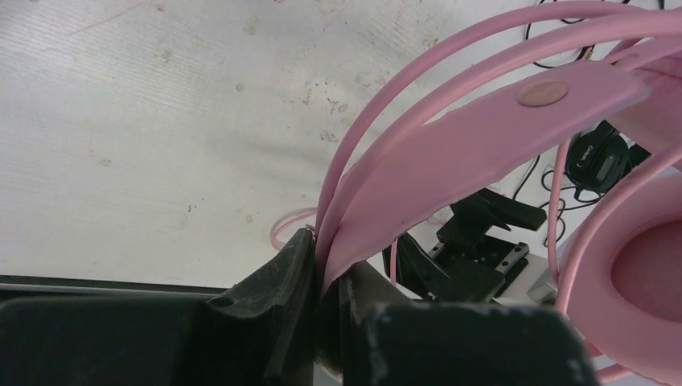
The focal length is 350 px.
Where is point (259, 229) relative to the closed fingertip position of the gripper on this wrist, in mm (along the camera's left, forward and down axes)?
(85, 242, 19)

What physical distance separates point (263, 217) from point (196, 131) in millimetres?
122

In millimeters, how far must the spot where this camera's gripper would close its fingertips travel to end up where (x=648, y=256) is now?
159

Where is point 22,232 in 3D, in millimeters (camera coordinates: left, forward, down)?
(270, 293, 30)

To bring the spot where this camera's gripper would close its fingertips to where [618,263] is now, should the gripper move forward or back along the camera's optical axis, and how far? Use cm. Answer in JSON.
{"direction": "forward", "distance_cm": 2.9}

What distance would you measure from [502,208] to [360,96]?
0.177 metres

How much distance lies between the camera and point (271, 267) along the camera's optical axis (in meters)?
0.100

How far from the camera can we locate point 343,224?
0.103 meters

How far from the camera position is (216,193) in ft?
1.124

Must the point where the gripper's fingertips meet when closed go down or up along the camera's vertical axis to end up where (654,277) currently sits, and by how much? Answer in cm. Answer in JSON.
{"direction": "down", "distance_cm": 2.1}

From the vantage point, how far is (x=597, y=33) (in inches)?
3.31

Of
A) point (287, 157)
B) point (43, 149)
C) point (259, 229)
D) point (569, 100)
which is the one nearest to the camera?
point (569, 100)

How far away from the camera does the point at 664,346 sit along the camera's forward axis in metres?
0.149

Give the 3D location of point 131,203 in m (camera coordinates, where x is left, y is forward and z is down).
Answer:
(0.189, 0.315, 0.006)

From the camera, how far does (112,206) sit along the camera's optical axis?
0.309 m

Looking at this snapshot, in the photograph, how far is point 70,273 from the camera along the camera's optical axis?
0.334 meters

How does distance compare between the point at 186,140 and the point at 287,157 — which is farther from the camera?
the point at 287,157

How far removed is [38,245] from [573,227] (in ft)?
2.779

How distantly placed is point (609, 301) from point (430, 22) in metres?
0.266

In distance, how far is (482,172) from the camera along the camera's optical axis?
0.086 m

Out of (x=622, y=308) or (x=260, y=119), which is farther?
(x=260, y=119)

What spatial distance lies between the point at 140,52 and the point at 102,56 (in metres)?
0.024

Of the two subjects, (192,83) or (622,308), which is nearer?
(622,308)

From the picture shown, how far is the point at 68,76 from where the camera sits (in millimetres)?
241

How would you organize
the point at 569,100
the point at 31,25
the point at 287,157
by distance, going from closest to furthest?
the point at 569,100 → the point at 31,25 → the point at 287,157

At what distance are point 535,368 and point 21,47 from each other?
315 mm

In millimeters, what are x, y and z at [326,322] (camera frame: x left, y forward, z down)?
(3, 100, 36)
